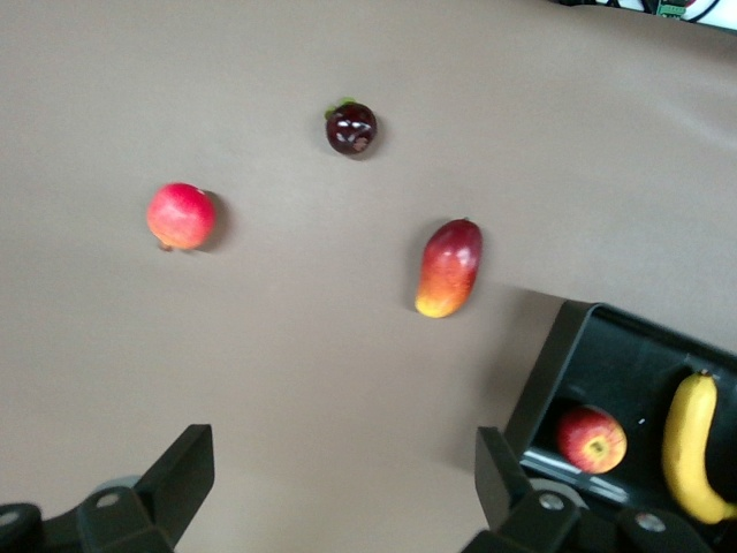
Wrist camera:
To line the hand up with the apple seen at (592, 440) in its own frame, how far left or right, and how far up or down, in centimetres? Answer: Right: 25.9 centimetres, down: 14.7 centimetres
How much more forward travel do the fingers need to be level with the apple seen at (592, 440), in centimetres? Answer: 32.7 centimetres
